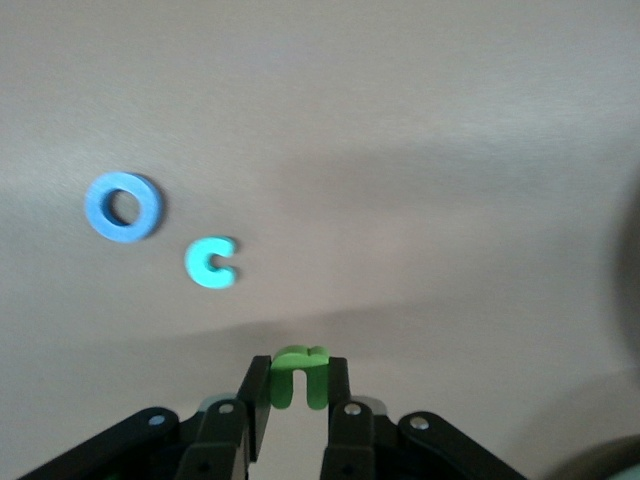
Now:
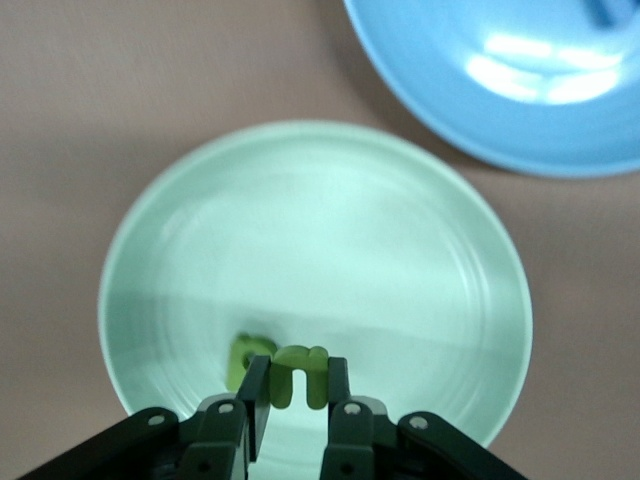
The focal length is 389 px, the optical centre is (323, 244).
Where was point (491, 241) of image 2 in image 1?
out of view
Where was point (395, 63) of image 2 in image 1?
out of view
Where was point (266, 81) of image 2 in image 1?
[599, 401]
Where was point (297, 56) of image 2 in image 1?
[622, 378]
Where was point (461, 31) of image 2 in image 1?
out of view
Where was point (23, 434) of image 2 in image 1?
out of view
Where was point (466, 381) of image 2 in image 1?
out of view
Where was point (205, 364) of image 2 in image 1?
out of view
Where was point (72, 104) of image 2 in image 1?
hidden
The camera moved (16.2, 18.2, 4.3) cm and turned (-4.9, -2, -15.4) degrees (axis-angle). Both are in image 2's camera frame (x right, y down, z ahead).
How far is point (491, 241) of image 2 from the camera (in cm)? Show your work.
In image 1: out of view, so can't triangulate
Estimated depth ≈ 16.6 cm
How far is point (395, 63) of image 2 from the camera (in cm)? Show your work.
In image 1: out of view, so can't triangulate
Estimated depth ≈ 15.6 cm
